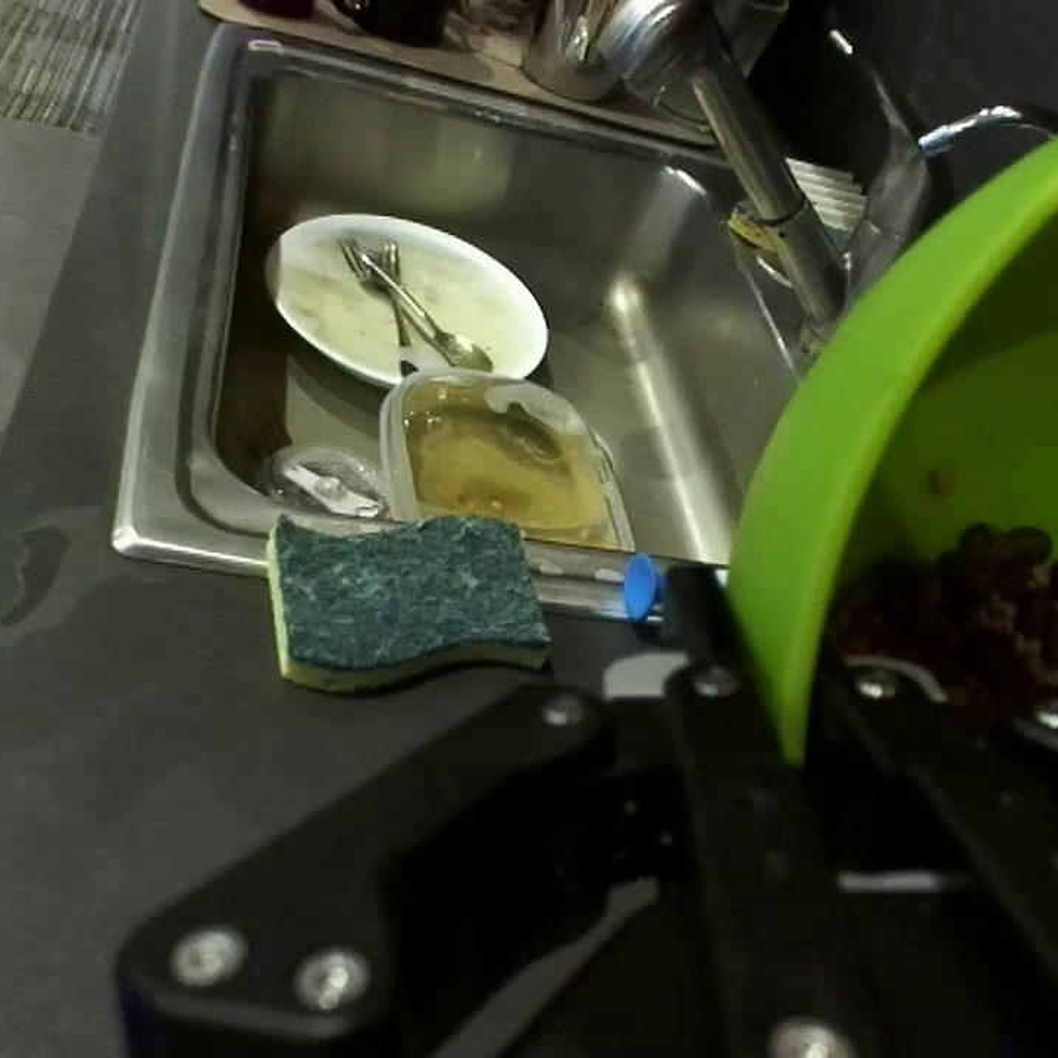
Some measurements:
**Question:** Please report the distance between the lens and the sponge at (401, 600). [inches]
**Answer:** 16.9 inches

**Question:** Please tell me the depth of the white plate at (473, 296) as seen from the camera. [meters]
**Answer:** 0.858 meters

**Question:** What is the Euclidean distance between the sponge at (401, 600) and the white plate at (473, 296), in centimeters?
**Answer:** 47.9 centimeters

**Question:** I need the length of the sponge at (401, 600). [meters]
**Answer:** 0.108 meters

